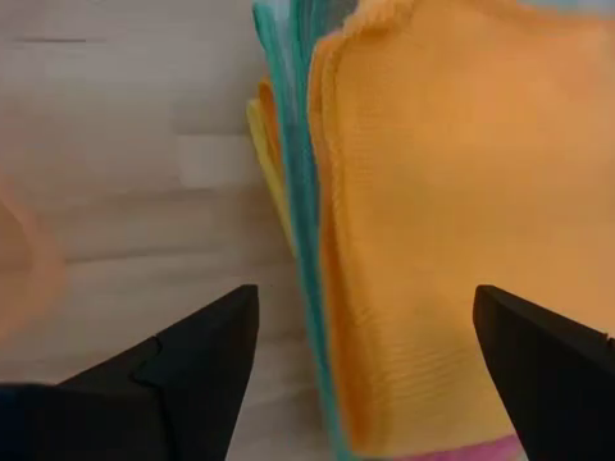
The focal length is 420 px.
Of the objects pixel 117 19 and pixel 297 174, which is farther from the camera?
pixel 117 19

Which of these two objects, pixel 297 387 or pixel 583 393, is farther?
pixel 297 387

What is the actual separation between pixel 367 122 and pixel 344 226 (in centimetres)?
3.0

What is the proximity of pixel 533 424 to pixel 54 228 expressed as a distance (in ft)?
0.525

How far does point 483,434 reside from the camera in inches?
4.52

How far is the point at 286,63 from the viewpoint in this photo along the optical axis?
140mm

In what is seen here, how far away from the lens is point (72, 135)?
0.526 feet

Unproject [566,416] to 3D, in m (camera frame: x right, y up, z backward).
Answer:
(0.045, -0.032, -0.068)

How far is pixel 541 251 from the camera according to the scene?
13.8 centimetres

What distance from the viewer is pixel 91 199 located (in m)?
0.160

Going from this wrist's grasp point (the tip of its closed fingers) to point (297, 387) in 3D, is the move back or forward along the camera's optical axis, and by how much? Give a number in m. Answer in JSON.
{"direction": "forward", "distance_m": 0.068}

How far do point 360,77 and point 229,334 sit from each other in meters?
0.076

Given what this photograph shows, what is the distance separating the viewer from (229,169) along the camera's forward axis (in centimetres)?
17.8

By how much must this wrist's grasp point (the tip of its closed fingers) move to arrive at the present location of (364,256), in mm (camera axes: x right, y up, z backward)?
(-2, 13, -2)

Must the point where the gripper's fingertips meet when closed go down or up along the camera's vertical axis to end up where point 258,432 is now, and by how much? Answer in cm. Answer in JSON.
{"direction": "down", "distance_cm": 6.2}

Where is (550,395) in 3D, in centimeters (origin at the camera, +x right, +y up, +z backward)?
(4.4, -3.0, -7.2)

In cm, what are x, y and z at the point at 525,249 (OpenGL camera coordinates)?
(7.4, -0.6, -13.6)

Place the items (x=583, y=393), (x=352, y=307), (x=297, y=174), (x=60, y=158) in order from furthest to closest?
1. (x=60, y=158)
2. (x=297, y=174)
3. (x=352, y=307)
4. (x=583, y=393)

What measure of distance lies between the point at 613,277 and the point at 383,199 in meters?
0.103

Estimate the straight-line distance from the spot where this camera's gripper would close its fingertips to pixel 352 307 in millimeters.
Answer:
5

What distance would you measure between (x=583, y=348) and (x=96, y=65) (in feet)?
0.600

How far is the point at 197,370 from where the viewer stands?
0.229ft

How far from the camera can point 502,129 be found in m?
0.136

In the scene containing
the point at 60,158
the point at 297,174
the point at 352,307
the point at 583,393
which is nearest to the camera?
the point at 583,393

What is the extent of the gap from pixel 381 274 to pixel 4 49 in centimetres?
15.7

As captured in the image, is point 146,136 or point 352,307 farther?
point 146,136

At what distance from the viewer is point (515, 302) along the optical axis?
3.50 inches
